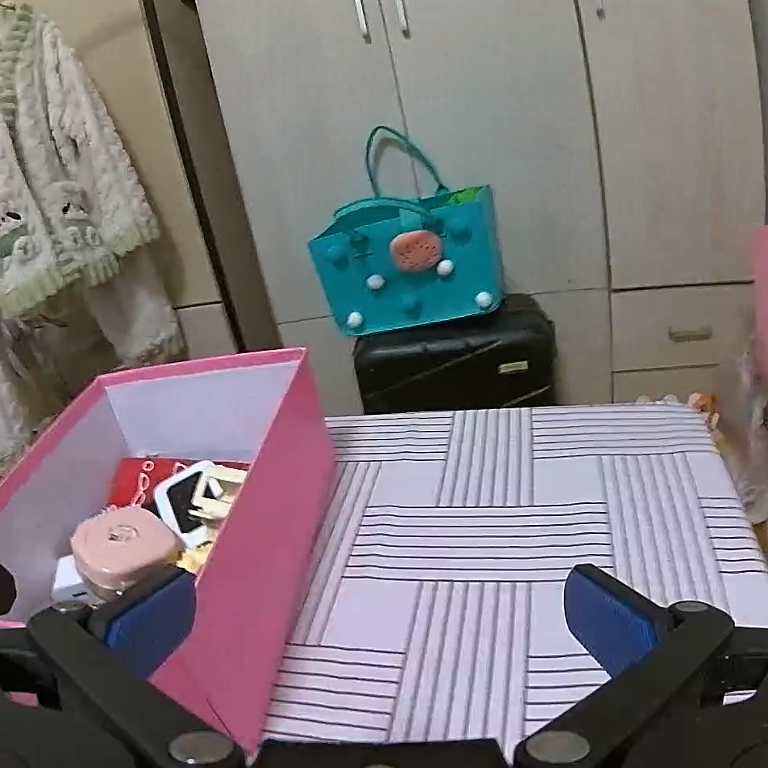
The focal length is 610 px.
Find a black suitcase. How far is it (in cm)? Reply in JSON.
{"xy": [456, 354], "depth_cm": 103.2}
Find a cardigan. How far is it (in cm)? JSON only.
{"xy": [7, 199], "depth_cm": 93.4}
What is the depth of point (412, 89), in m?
0.992
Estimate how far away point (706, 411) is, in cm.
115.1
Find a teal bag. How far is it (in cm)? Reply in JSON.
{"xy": [405, 265], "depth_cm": 97.8}
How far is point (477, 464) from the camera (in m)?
0.496
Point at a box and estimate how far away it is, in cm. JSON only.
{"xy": [271, 508], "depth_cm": 37.4}
